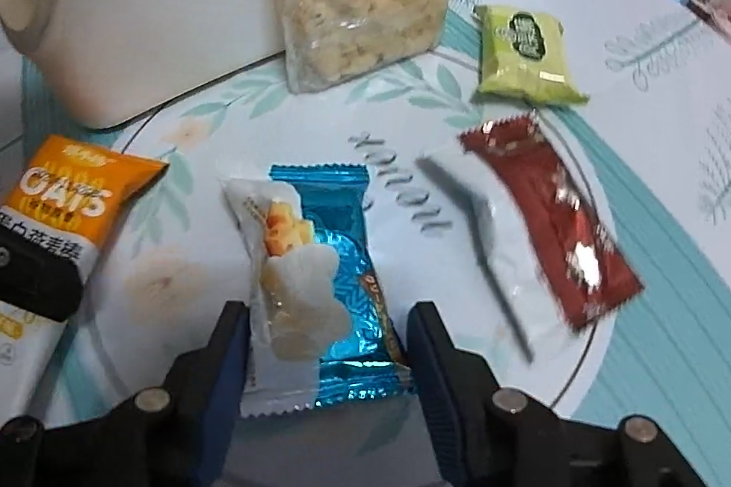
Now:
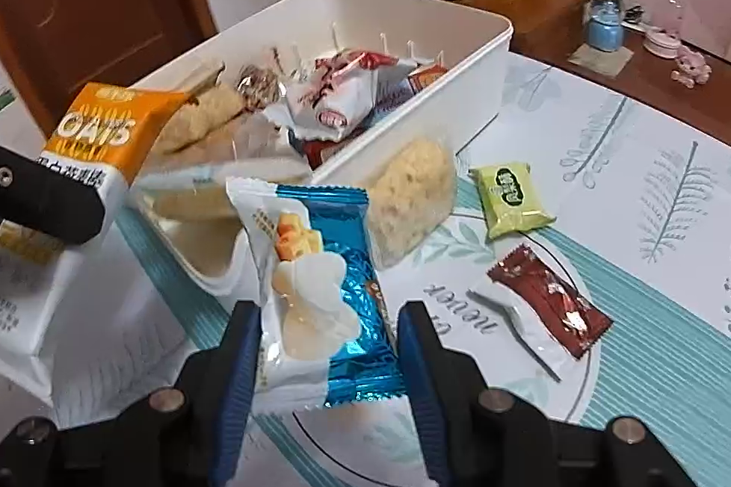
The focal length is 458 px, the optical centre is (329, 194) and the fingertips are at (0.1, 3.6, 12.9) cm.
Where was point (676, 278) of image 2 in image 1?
out of view
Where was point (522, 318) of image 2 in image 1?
[498, 227]
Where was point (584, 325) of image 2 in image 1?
[598, 276]
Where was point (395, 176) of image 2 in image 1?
out of view
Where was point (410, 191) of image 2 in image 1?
out of view
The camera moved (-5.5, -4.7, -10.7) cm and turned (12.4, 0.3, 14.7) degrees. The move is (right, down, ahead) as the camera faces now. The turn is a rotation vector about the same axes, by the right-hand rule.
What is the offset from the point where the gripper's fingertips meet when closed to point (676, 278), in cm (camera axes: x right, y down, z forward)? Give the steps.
In image 1: out of view, so can't triangulate
Depth by eye ≈ 24.2 cm
Right of the camera ≈ 23.6 cm
Down from the camera ≈ 5.7 cm
From the fingertips = (right, down, depth) - fingertips = (23.6, 5.7, 24.2) - (0.1, 3.6, 12.9) = (23.5, 2.1, 11.3) cm
If I closed now, would that point be between the fingertips? no
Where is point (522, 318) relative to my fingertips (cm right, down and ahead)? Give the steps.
In image 1: (498, 227)
Lens distortion: too large to triangulate
Depth by eye ≈ 24.3 cm
Right of the camera ≈ 11.3 cm
Down from the camera ≈ 7.3 cm
From the fingertips = (right, down, depth) - fingertips = (11.3, 7.3, 24.3) - (0.1, 3.6, 12.9) = (11.2, 3.7, 11.4) cm
If I closed now, would that point be between the fingertips? no
